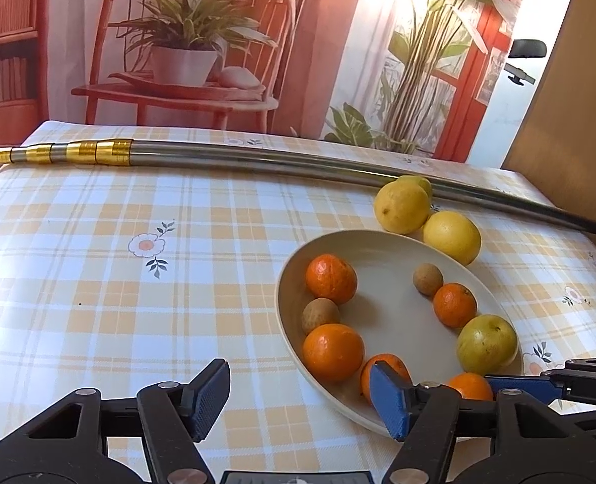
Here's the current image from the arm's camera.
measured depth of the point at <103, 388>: 188 millimetres
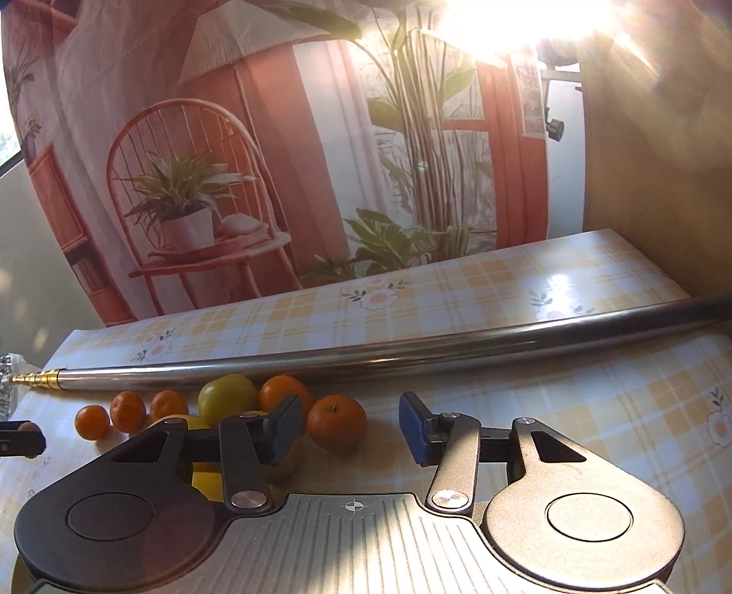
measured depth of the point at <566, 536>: 41 millimetres
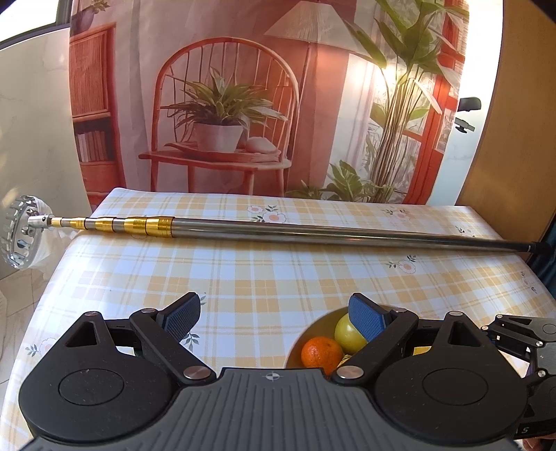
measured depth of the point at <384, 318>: 100 millimetres
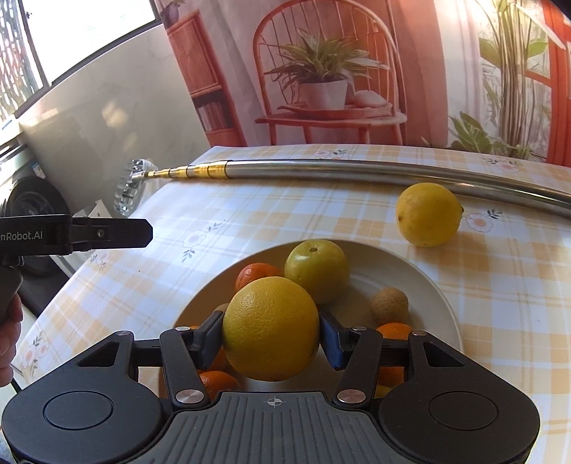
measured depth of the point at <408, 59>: 505 millimetres
